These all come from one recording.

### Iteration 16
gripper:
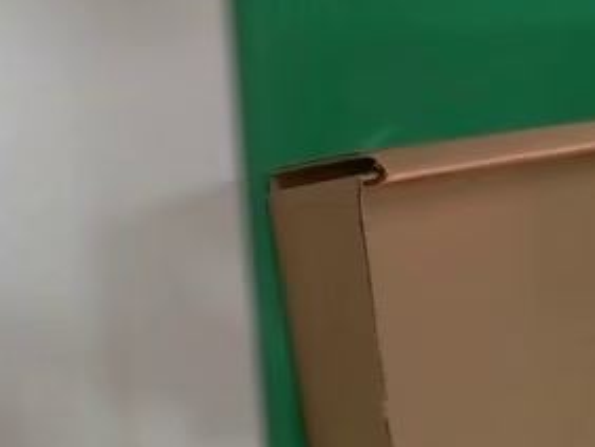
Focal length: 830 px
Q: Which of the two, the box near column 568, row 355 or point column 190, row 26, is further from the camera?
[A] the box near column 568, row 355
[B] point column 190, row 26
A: A

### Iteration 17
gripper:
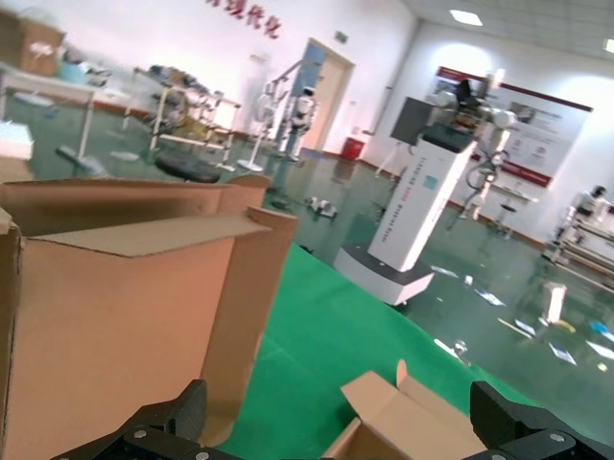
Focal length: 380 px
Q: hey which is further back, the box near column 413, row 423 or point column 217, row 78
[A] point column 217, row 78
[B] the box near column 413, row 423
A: A
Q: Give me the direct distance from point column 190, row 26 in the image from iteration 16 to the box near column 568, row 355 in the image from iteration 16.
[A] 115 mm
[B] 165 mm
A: B
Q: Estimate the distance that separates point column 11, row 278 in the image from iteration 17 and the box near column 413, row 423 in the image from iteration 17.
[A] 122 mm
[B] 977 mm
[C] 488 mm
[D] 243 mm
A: C
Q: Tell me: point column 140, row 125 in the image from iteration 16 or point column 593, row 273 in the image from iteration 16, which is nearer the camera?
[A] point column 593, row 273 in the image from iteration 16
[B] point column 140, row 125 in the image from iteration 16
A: B
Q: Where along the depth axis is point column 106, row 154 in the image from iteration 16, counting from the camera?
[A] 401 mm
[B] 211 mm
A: B
